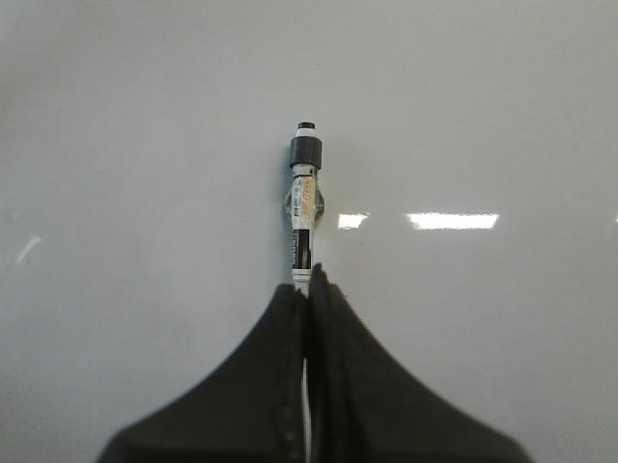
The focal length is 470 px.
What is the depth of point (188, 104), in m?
0.374
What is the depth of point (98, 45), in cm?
38.0
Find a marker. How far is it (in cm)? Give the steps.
Location: (303, 200)
Opposite edges: (286, 209), (324, 207)
Span in pixels = sqrt((324 - 286)^2 + (209 - 207)^2) = 38 px
Actual span ≈ 2.8 cm
Distance from the camera = focal length * actual span / span in pixels = 470 * 2.8 / 38 = 34.6 cm
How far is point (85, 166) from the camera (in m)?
0.368
